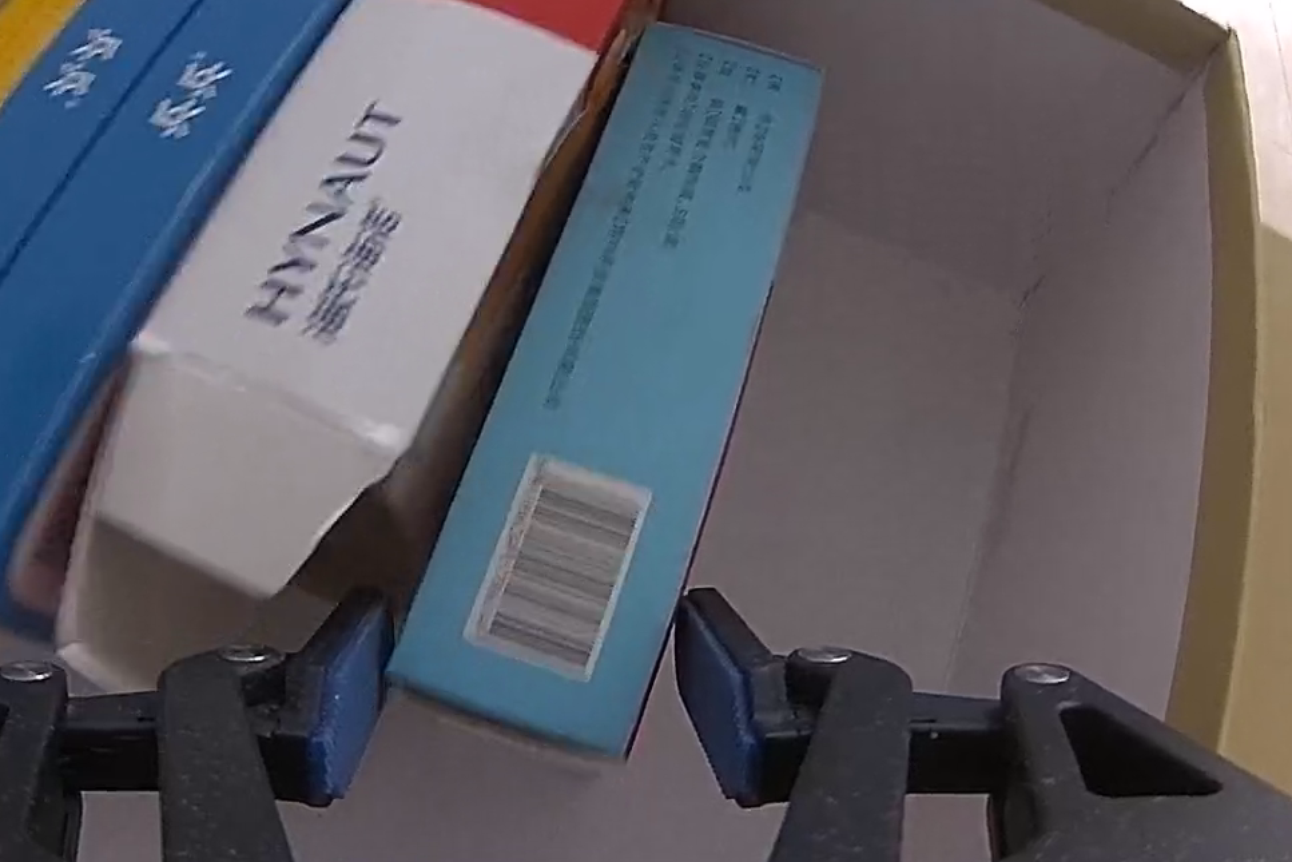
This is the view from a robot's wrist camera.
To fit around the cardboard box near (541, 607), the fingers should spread 3.7 cm.
